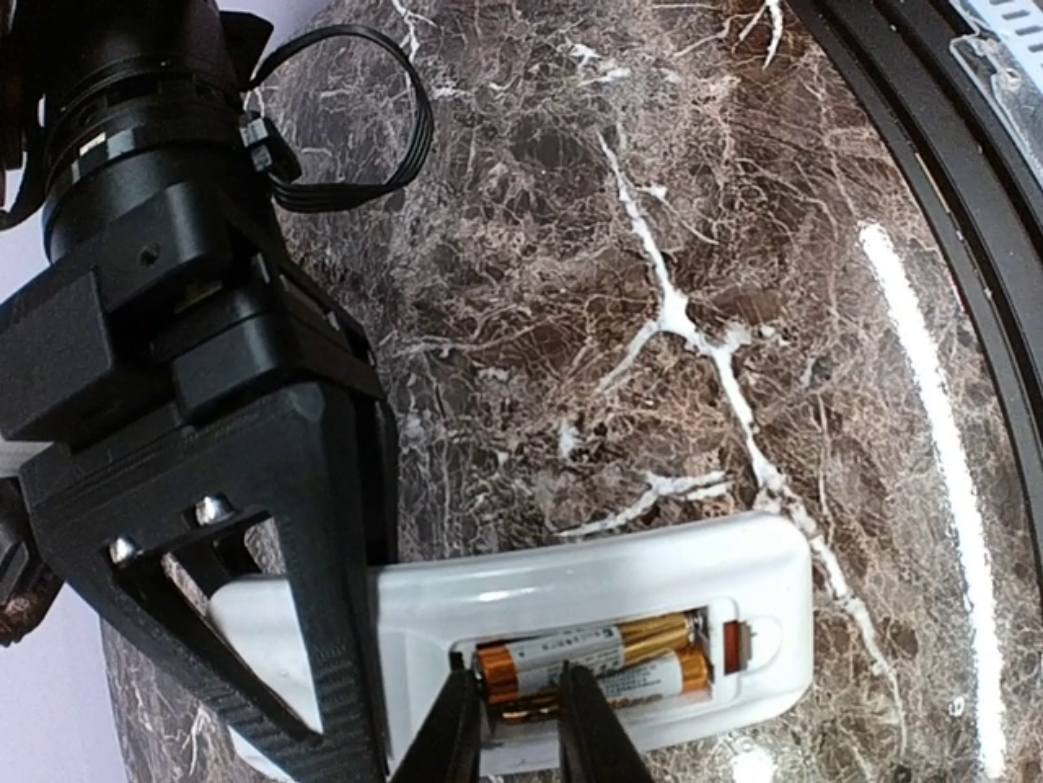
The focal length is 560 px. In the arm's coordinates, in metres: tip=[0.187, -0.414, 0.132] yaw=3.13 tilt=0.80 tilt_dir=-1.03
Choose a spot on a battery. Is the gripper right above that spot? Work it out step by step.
Battery: at (678, 672)
Spot straight below the gripper: (521, 689)
Gap right in the picture ≈ 0.025 m
Gap up in the picture ≈ -0.001 m
Picture right, in the arm's axes = (cos(yaw), sin(yaw)) = (cos(3.13), sin(3.13)) = (-1.000, 0.012)
Picture up, in the arm's axes = (-sin(yaw), cos(yaw)) = (-0.012, -1.000)
Move = gap right × picture right + gap up × picture up = 0.025 × (-1.000, 0.012) + (-0.001) × (-0.012, -1.000) = (-0.025, 0.001) m
New position = tip + move = (0.187, -0.414) + (-0.025, 0.001) = (0.162, -0.413) m
Length of the move = √((-0.025)² + 0.001²) = 0.025 m
Lined up (within 0.02 m)? 0.025 ≥ 0.02, so no
